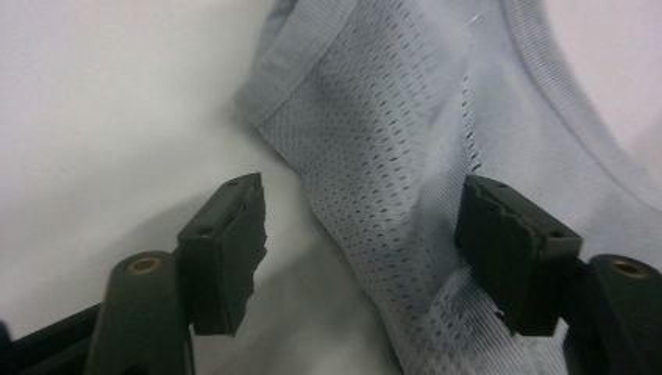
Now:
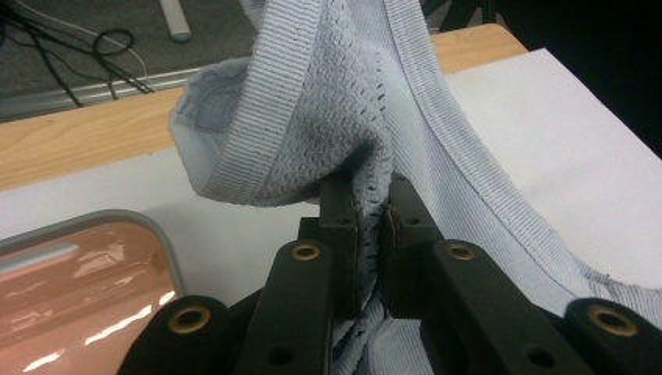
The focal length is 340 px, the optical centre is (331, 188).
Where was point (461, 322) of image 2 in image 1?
on the gripper
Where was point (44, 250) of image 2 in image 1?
out of view
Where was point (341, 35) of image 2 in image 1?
moved
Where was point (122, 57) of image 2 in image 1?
out of view
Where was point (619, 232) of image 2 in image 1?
[583, 48]
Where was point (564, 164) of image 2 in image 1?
out of view
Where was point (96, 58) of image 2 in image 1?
out of view
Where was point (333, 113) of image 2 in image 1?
moved
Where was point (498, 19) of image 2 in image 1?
out of view
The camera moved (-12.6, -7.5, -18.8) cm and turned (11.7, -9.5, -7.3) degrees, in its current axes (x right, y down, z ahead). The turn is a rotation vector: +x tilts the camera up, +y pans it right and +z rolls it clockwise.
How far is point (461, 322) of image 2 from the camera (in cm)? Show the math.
Match in image 1: it moves with the camera, so can't triangulate
Depth ≈ 5.8 cm
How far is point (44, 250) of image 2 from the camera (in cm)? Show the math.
Match in image 1: out of view, so can't triangulate
Depth ≈ 21.0 cm
